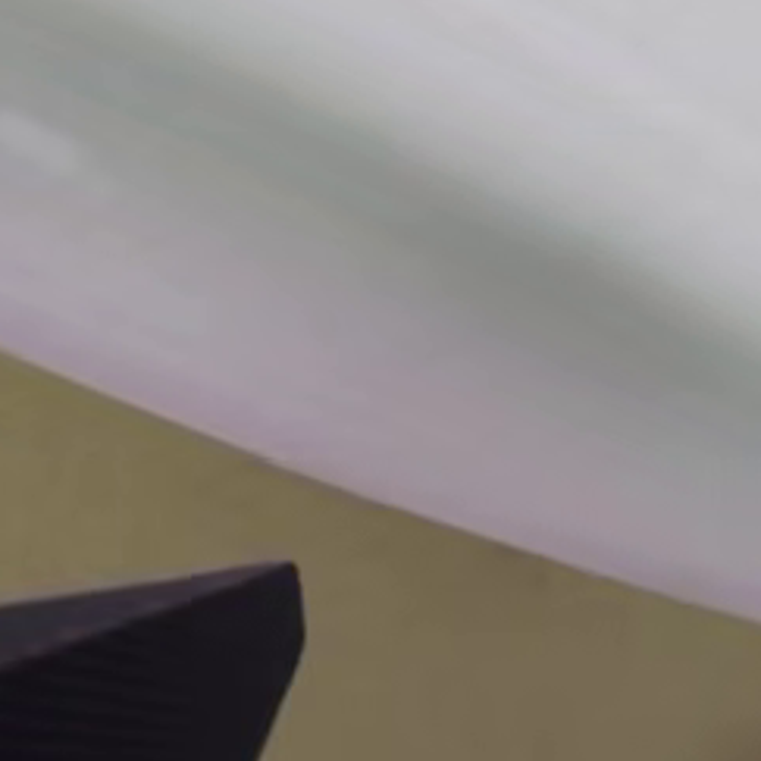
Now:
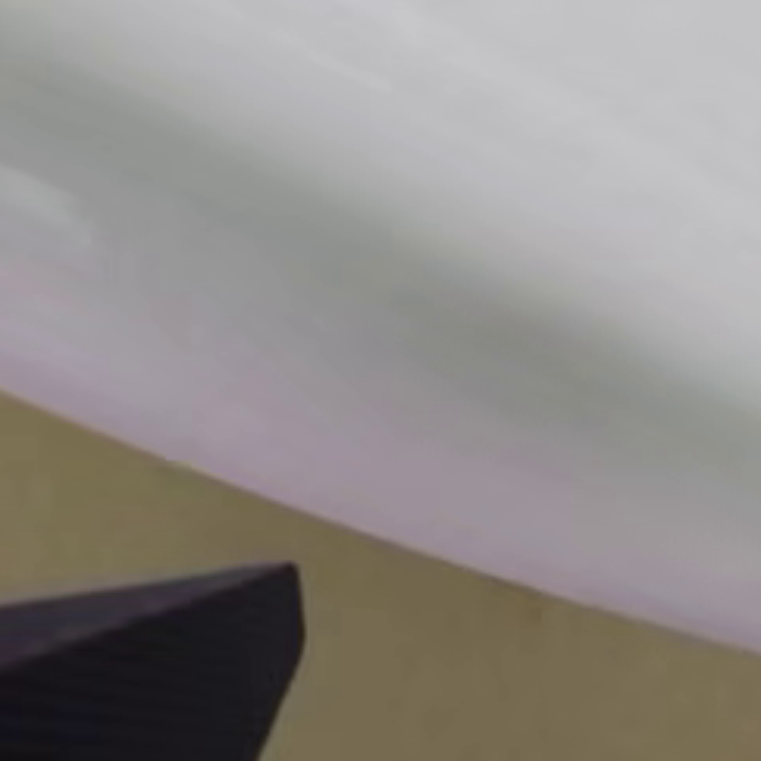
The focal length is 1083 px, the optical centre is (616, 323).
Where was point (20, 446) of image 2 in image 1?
[6, 402]
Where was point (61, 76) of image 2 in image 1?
[53, 14]
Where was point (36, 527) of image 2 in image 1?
[21, 488]
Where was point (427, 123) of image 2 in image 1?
[439, 68]
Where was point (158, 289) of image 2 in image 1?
[154, 239]
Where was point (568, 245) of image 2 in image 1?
[585, 200]
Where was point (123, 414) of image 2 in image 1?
[118, 368]
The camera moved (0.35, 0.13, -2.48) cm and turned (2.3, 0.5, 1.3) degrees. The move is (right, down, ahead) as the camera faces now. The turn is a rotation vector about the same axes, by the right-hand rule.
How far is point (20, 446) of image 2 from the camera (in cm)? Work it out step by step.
In image 1: (6, 402)
Lens distortion: too large to triangulate
Depth by eye: about 43.4 cm
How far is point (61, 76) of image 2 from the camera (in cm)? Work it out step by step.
In image 1: (53, 14)
Lens distortion: too large to triangulate
Depth by eye: about 39.7 cm
